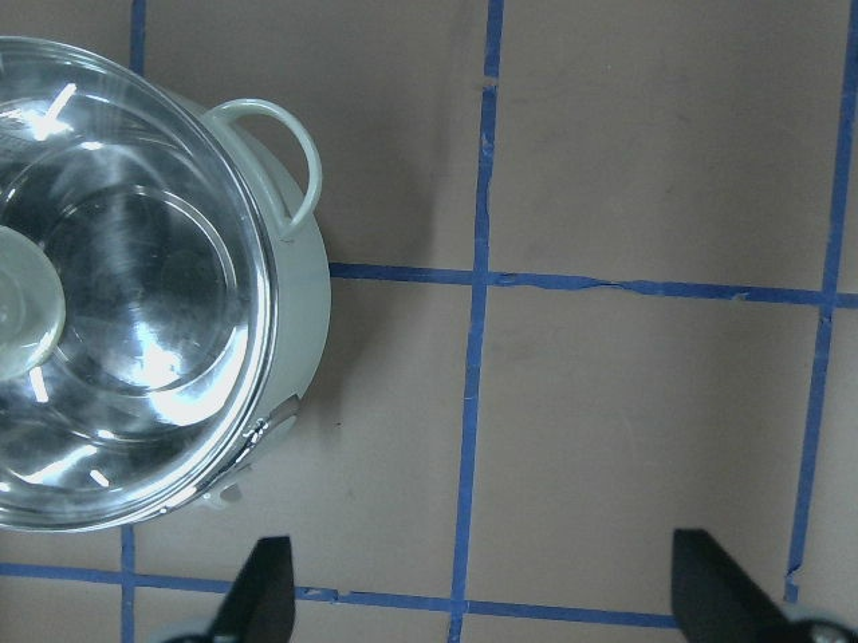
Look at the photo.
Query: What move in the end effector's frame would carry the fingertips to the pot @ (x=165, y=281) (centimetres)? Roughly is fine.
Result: Go 18 centimetres left, 6 centimetres up and 24 centimetres forward.
